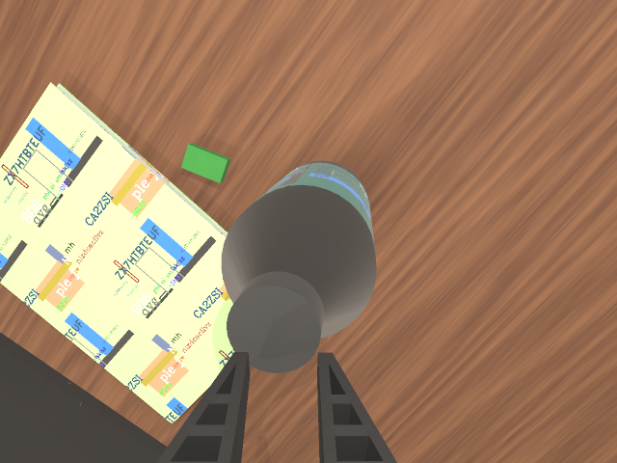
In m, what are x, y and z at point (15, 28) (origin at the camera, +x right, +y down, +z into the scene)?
(-0.205, -0.142, 0.311)

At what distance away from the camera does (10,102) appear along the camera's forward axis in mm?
325

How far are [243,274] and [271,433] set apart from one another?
0.26 metres

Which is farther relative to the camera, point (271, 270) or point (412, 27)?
point (412, 27)

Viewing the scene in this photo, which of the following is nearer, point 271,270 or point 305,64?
point 271,270

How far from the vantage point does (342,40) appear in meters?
0.29

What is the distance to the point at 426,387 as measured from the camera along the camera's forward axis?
0.35 meters

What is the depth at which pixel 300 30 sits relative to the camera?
29.1cm

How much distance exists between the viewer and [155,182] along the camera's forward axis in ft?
1.04

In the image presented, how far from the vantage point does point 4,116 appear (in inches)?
12.94

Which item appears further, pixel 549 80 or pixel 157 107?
pixel 157 107

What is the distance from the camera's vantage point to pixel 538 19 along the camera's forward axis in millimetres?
275

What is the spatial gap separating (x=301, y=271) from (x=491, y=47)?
0.22 meters

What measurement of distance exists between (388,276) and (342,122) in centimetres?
11.5

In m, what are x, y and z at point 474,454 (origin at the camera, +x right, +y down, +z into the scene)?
(0.134, 0.179, 0.357)

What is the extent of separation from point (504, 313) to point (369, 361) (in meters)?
0.11

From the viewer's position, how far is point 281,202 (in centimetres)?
18.2
